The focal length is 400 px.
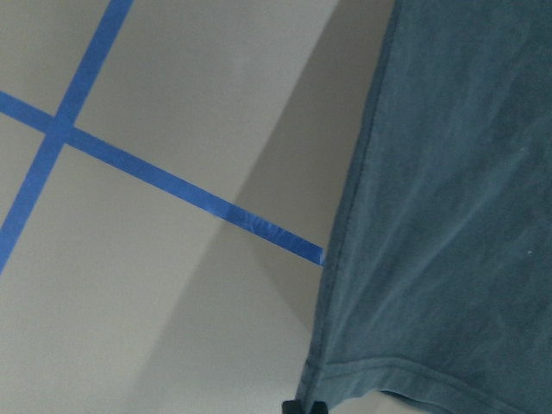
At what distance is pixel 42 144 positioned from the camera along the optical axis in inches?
8.29

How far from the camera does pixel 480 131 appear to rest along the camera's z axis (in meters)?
0.237

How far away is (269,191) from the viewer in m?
0.230

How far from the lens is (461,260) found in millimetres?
246

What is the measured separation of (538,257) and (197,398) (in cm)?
22.8

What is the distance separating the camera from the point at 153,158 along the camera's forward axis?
0.720ft

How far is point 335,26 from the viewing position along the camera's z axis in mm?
223

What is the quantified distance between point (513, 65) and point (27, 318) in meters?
0.314

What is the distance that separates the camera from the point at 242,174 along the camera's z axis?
0.227 metres

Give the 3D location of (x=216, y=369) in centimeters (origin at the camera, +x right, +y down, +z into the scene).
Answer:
(-3.6, 9.6, 24.0)

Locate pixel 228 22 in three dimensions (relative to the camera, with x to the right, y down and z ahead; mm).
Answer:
(-25, -100, 216)

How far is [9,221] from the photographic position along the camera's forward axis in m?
0.213

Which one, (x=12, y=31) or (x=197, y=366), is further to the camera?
(x=197, y=366)

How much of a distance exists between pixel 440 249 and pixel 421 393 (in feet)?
0.309

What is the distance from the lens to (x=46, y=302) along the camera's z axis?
22.2 cm

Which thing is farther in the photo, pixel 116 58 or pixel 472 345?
pixel 472 345

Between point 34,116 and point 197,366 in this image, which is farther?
point 197,366

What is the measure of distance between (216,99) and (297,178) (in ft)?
0.206

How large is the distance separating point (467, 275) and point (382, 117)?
4.46 inches

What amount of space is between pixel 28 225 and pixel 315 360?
16.6 centimetres

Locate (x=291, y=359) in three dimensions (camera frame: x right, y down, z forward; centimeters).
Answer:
(0.9, 9.2, 24.5)
